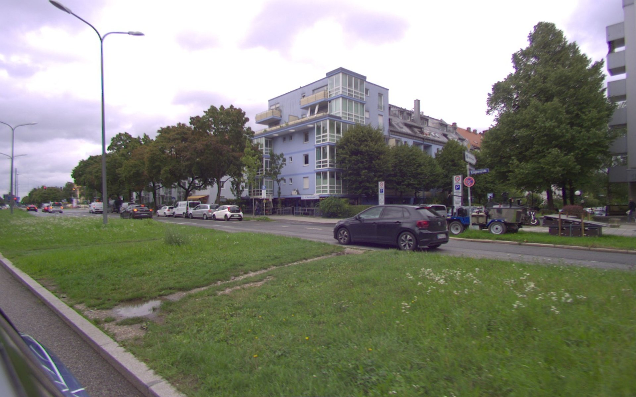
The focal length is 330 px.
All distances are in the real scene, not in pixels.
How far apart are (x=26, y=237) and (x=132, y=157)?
54.1 meters

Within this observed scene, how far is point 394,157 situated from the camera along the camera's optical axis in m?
40.1

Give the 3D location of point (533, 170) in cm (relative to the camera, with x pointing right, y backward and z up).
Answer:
(1740, -2609, 205)

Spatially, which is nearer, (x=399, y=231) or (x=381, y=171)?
(x=399, y=231)

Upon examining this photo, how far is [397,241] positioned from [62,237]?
1173 cm

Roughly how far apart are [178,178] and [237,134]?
454 inches

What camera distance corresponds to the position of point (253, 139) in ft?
154

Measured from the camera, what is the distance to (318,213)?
36.8m

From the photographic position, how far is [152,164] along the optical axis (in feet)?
146

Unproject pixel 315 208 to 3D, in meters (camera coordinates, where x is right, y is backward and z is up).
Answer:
(0.30, -34.70, -1.10)

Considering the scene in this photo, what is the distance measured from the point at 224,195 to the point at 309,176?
27.2 metres

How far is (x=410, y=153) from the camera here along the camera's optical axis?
128 feet

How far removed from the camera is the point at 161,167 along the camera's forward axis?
41.7 m

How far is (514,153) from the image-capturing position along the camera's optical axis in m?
27.7

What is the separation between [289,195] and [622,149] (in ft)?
117

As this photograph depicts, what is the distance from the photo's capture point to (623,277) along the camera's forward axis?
5.11 metres

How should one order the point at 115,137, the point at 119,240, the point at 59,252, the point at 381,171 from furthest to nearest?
the point at 115,137 > the point at 381,171 > the point at 119,240 > the point at 59,252

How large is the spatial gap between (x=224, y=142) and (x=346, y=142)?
1440 centimetres

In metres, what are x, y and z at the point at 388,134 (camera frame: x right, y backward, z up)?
(10.27, -44.85, 8.27)

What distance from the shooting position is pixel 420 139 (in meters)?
49.8

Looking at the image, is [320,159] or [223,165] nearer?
[320,159]

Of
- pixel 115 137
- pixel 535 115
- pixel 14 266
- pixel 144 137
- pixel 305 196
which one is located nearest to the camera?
pixel 14 266

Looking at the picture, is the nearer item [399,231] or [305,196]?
[399,231]
